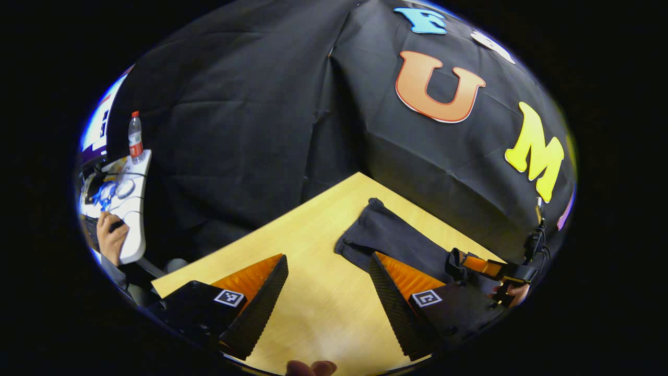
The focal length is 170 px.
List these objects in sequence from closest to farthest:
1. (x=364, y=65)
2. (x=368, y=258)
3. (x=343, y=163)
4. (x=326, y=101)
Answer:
(x=368, y=258) → (x=364, y=65) → (x=326, y=101) → (x=343, y=163)

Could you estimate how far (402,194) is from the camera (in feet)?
1.954

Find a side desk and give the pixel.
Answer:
[133, 230]

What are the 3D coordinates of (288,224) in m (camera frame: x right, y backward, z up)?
(-0.089, -0.352, -0.085)

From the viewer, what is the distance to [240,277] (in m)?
0.093

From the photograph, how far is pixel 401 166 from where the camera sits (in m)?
0.551

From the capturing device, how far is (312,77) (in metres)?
0.502

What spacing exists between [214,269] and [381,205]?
407mm

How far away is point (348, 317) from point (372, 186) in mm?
493

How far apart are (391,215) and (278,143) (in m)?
0.499

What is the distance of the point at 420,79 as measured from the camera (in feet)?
1.278

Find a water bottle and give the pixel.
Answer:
(135, 136)

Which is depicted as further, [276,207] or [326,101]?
[276,207]

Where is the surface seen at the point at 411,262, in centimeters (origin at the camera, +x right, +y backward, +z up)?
(18.4, -31.5, -18.3)

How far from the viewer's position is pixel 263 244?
288 millimetres

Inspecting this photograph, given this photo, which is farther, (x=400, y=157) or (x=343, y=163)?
(x=343, y=163)

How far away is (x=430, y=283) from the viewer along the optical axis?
83 mm

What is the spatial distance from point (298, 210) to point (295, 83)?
512 millimetres

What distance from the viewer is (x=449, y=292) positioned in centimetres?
6.0
